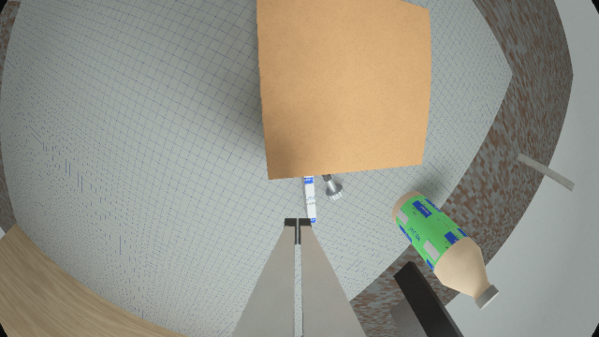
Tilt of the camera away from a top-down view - 25°
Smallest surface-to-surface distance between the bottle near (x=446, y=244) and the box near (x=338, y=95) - 0.087 metres
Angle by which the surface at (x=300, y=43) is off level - 0°
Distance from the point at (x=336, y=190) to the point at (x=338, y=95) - 0.129 metres
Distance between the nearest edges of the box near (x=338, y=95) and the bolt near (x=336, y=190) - 0.007 metres
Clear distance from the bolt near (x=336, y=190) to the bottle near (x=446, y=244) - 0.107 metres
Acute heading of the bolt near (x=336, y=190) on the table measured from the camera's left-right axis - 61°
